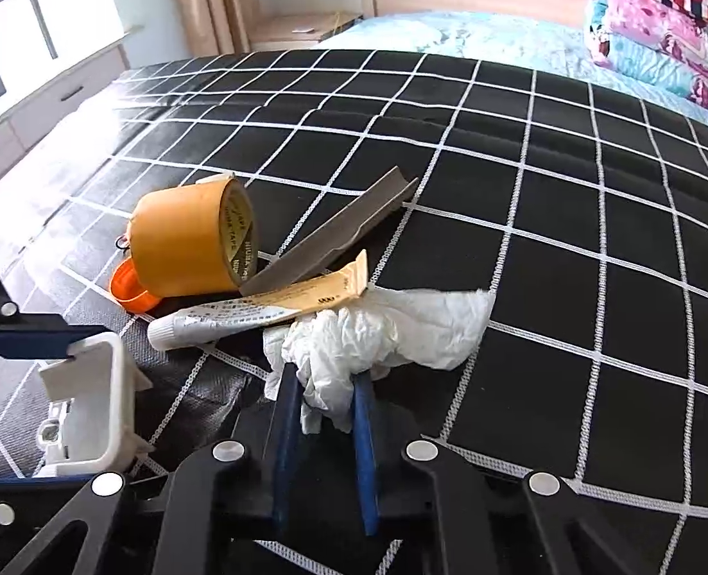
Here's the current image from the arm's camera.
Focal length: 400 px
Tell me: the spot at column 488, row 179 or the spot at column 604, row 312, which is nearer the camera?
spot at column 604, row 312

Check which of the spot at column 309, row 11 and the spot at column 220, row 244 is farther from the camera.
spot at column 309, row 11

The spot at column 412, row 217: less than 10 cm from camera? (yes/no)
No

